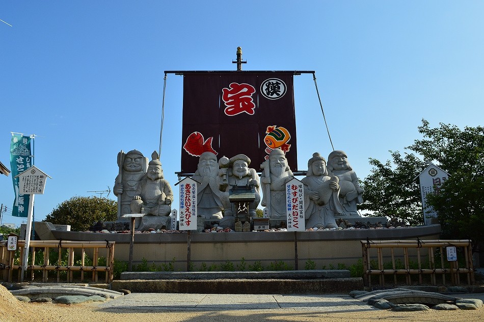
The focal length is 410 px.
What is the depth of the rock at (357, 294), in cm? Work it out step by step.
Edge pixels: (349, 292), (368, 292)
Physical size ≈ 32.7 cm
Size in pixels = 368 - 349 = 19 px
Distance = focal length * physical size / size in pixels = 410 * 32.7 / 19 = 705.6 cm
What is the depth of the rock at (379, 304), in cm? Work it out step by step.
Edge pixels: (370, 300), (392, 307)
Physical size ≈ 33.9 cm
Size in pixels = sqrt((392 - 370)^2 + (307 - 300)^2) = 23 px
Distance = focal length * physical size / size in pixels = 410 * 33.9 / 23 = 604.3 cm
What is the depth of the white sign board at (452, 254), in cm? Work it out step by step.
Edge pixels: (451, 246), (451, 261)
Physical size ≈ 29.1 cm
Size in pixels = 261 - 246 = 15 px
Distance = focal length * physical size / size in pixels = 410 * 29.1 / 15 = 795.4 cm
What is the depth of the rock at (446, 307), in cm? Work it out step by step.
Edge pixels: (431, 307), (458, 307)
Physical size ≈ 38.1 cm
Size in pixels = 458 - 431 = 27 px
Distance = focal length * physical size / size in pixels = 410 * 38.1 / 27 = 578.6 cm
